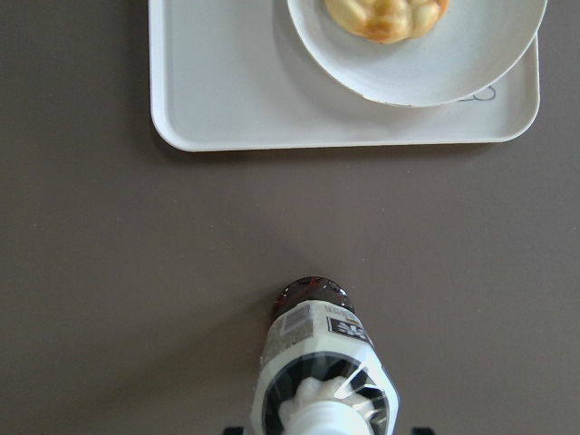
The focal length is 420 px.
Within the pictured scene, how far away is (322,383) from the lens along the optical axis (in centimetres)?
17.7

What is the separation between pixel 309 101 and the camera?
0.343 m

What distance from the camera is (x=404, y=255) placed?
0.344 m

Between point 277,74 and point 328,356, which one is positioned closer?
point 328,356

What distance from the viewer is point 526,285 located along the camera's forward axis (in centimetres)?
34.2

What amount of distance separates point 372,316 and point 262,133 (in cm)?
17.6

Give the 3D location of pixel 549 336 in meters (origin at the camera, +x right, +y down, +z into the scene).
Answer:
(0.212, 0.099, 0.342)

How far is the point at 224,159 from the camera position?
346mm

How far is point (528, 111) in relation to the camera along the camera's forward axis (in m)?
0.336

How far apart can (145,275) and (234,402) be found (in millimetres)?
129

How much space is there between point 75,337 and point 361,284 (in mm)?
241

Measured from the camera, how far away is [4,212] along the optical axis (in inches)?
13.74

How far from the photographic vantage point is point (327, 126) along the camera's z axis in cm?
34.3

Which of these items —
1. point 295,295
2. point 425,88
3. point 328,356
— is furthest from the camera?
point 425,88

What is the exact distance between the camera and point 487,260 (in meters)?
0.343

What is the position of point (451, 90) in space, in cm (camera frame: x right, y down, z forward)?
(12.6, -9.9, 32.8)

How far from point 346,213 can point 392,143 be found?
67mm

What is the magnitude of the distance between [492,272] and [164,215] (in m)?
0.274

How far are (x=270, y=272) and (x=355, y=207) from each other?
88 mm

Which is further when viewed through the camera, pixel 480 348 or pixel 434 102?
pixel 480 348

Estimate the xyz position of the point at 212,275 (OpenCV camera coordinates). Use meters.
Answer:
(-0.065, 0.049, 0.346)

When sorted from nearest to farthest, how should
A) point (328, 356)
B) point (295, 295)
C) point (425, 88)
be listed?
point (328, 356) < point (295, 295) < point (425, 88)
